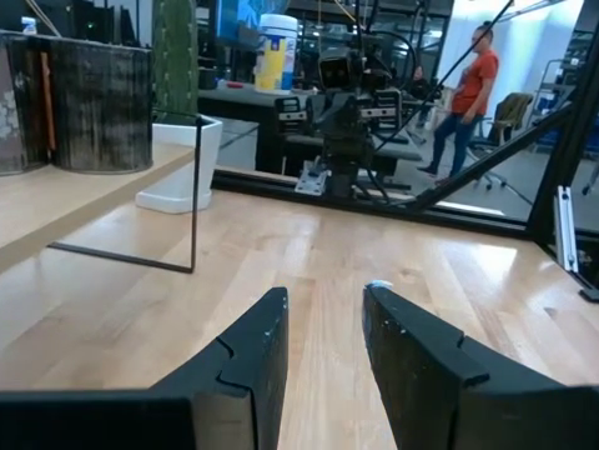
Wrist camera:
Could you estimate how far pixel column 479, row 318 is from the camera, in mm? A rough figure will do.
462 millimeters

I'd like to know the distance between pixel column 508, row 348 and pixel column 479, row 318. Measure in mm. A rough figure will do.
52 millimeters

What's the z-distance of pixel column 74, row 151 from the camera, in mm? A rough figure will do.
281 millimeters

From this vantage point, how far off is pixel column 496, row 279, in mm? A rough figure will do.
565 millimeters

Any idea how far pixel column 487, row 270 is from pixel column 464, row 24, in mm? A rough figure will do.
5154 millimeters

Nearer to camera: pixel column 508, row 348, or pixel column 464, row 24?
pixel column 508, row 348

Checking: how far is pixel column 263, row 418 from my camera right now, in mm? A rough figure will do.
68 millimeters

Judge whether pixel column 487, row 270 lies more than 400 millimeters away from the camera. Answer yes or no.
yes

